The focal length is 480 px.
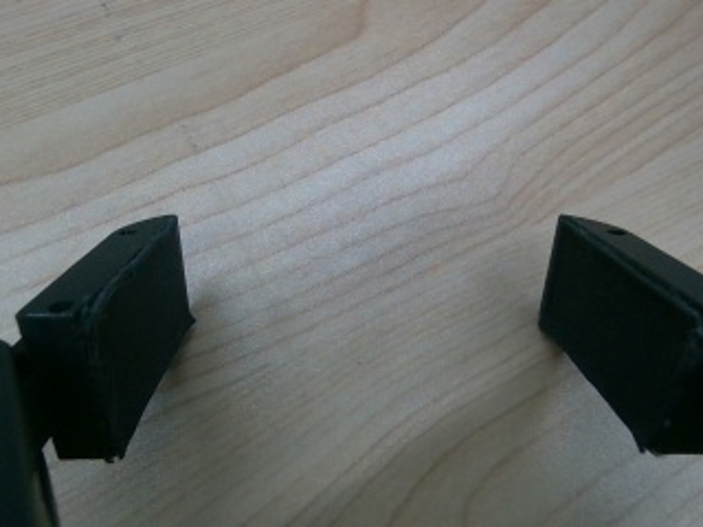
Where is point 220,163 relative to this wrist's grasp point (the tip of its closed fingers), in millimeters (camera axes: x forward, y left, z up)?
(3, 39, 31)

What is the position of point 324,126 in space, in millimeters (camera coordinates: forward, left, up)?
(122, 7, 35)

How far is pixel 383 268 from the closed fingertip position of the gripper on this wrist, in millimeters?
7

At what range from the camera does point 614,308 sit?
76 mm

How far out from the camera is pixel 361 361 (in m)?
0.10

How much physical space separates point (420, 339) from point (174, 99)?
0.287ft

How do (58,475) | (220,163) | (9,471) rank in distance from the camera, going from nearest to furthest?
(9,471) < (58,475) < (220,163)

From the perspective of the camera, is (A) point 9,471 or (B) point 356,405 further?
(B) point 356,405

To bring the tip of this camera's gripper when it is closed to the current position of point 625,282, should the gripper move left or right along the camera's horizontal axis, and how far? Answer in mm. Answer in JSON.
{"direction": "right", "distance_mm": 35}

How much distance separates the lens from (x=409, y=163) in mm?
119

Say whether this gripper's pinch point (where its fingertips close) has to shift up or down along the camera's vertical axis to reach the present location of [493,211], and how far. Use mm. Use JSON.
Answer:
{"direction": "up", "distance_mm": 19}

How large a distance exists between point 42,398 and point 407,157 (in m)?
0.09

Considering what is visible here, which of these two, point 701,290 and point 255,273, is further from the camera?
point 255,273

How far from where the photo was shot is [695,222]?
0.12 m

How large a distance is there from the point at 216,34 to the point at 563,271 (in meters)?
0.11

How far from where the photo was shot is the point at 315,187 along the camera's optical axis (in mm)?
115

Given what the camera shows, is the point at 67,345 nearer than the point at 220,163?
Yes

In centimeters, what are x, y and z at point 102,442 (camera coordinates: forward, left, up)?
(6.8, 3.6, -2.6)

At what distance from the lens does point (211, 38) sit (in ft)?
0.43

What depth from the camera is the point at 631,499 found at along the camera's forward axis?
9.2cm

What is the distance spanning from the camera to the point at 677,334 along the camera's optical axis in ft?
0.21

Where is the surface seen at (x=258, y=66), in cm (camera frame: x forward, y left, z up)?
(12.9, 2.6, 5.4)

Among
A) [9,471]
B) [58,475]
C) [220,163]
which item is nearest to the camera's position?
[9,471]

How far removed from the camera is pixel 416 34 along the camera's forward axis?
137 mm

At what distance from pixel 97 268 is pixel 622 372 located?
0.08 m

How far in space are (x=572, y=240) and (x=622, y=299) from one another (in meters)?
0.02

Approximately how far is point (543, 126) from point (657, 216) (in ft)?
0.12
